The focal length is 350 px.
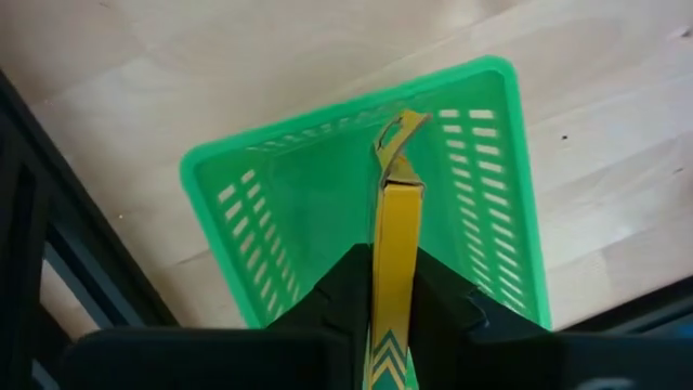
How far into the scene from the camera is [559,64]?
0.171m

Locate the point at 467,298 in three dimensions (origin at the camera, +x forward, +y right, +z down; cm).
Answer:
(7.0, 2.4, 2.0)

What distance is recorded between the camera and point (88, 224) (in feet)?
0.537

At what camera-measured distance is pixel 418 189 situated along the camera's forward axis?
7.4 centimetres

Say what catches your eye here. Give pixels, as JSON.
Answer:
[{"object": "green basket", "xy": [498, 195]}]

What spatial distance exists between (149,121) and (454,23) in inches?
5.79

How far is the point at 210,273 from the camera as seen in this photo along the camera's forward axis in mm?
185

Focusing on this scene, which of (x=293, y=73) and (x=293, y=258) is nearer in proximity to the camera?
(x=293, y=73)

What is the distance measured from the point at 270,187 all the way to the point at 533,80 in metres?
0.140

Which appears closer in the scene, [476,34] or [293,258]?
[476,34]

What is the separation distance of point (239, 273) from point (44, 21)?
0.134 metres

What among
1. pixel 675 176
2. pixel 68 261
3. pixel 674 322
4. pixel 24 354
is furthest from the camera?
pixel 674 322

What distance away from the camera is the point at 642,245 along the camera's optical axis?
8.15 inches

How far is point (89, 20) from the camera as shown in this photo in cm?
14.6

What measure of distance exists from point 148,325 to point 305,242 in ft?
0.289

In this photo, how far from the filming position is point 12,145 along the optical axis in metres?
0.142

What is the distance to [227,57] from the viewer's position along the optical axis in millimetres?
155

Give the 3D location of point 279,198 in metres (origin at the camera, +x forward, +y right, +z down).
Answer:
(0.176, -0.035, 0.000)
